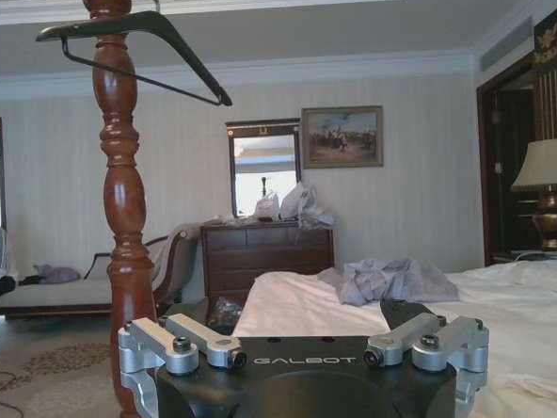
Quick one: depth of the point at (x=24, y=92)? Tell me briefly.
3.87 metres.
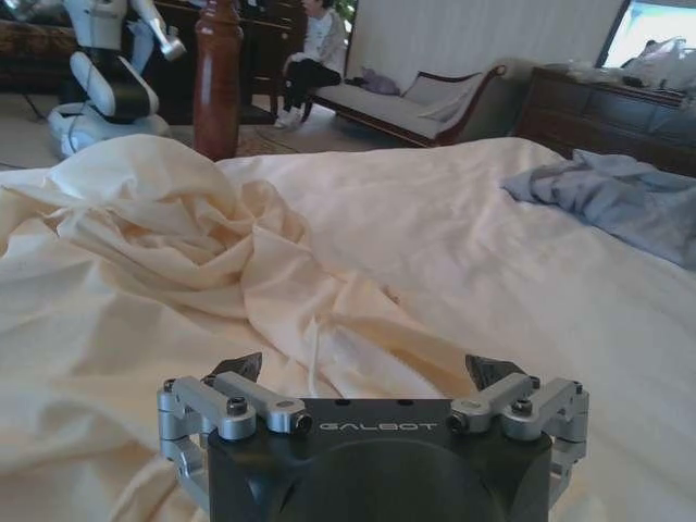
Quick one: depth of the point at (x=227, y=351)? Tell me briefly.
0.36 metres.
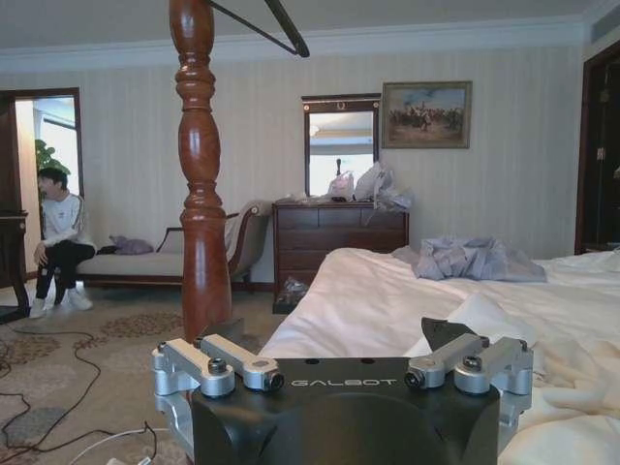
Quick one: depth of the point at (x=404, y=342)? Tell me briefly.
0.63 metres.
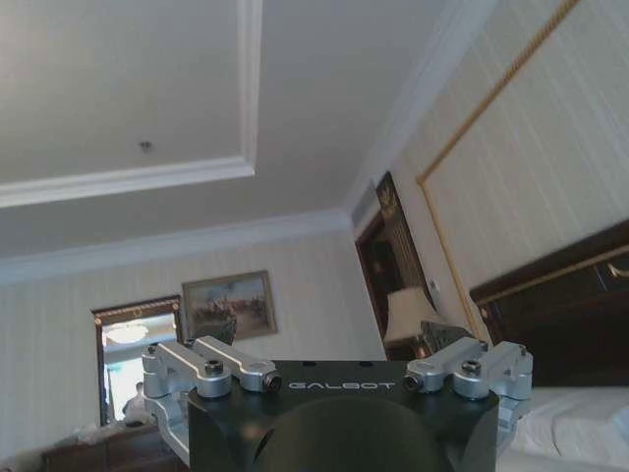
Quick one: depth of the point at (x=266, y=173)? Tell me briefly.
3.10 metres.
